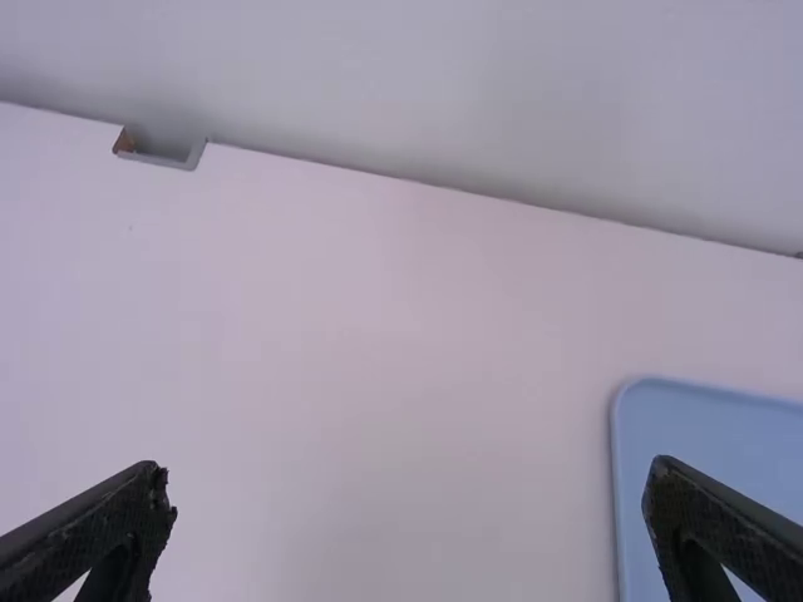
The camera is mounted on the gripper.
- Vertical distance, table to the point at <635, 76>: 11 cm
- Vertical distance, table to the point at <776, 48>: 15 cm
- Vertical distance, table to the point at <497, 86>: 9 cm
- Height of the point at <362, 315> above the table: 0 cm
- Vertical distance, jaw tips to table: 22 cm
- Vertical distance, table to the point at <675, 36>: 15 cm
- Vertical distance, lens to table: 32 cm
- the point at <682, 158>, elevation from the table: 6 cm
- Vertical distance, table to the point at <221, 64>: 6 cm
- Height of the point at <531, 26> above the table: 13 cm
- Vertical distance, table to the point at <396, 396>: 0 cm
